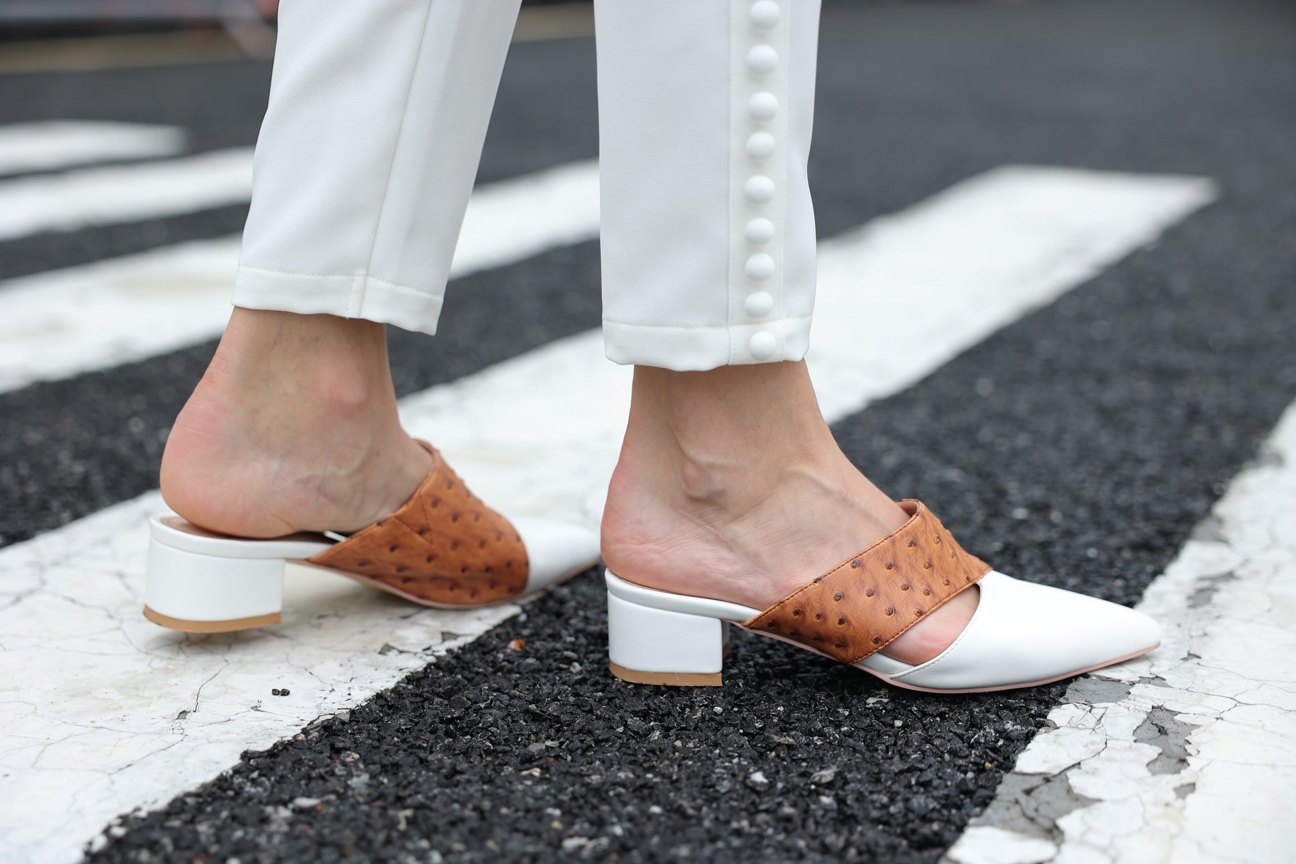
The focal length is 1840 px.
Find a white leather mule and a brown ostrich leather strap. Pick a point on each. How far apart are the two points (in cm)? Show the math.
White leather mule: pixel (879, 618), depth: about 87.2 cm
Brown ostrich leather strap: pixel (875, 591), depth: about 87.4 cm
Offset across the image: about 1.3 cm
Depth offset = 87.4 - 87.2 = 0.2 cm
Distance = sqrt(offset across the image^2 + depth offset^2) = sqrt(1.3^2 + 0.2^2) = 1.3 cm
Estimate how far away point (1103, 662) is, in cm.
90.6
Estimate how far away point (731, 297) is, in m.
0.817
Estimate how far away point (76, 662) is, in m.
0.919
